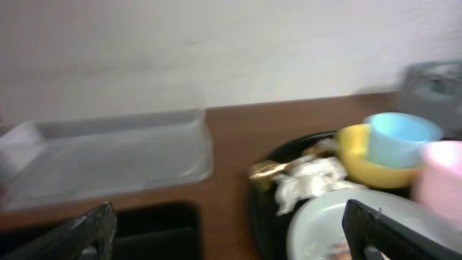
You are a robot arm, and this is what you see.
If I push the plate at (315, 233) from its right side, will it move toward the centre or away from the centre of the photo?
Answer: toward the centre
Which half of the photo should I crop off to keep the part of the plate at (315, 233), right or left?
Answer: left
